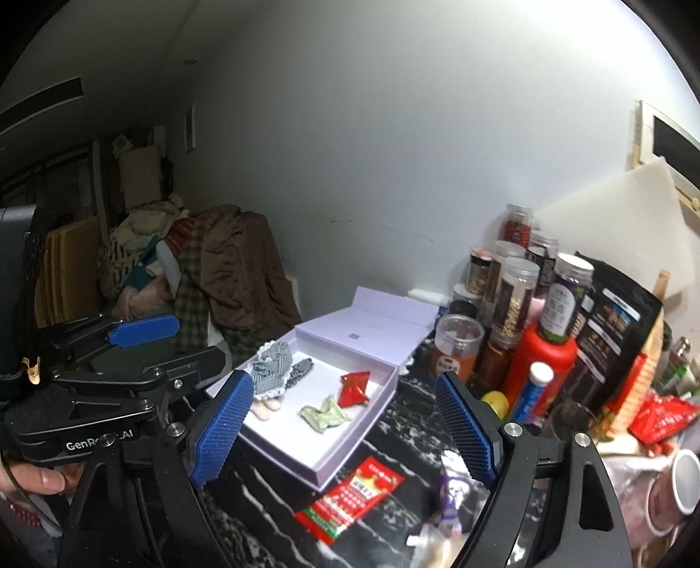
**Say the depth of the crumpled green wrapper.**
Maybe 388 millimetres.

**Give me the depth of the open lilac box seen at (350, 450).**
It's 334 millimetres away.

**Any red wrapped candy in view?**
Yes.

**Compare the depth of the purple-white packet and point (289, 143). Which is farther?**
It would be point (289, 143).

**Judging by depth only, is point (419, 260) nearer to the viewer than point (298, 446)?**
No.

